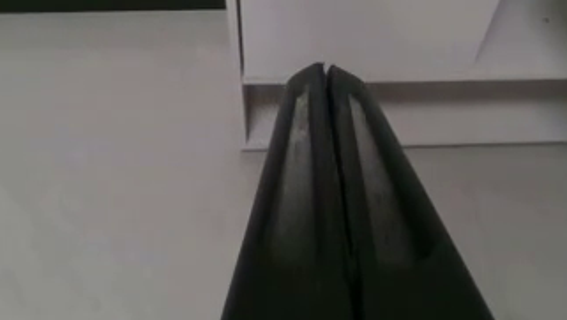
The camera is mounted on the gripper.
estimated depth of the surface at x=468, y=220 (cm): 72
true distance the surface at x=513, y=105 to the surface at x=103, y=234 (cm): 55
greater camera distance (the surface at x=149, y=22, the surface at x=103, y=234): surface at x=149, y=22
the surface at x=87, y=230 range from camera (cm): 70
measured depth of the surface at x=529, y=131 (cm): 75
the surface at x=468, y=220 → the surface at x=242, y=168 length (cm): 29
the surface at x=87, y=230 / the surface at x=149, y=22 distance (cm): 33
